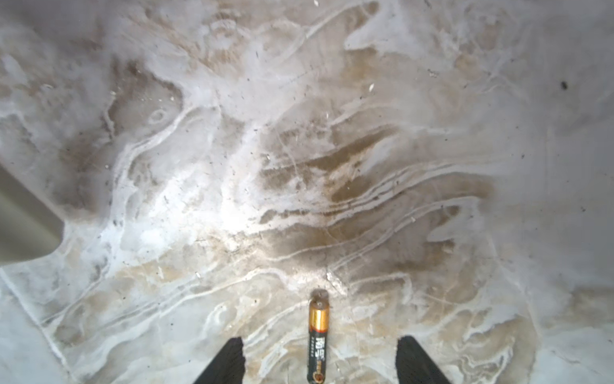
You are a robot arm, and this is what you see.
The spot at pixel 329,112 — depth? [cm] 12.3 centimeters
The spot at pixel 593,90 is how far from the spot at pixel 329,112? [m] 0.120 meters
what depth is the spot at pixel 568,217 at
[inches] 4.9 inches
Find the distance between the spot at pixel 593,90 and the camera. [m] 0.115 meters
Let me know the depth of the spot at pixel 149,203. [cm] 13.6 centimeters
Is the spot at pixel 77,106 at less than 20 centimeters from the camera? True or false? true
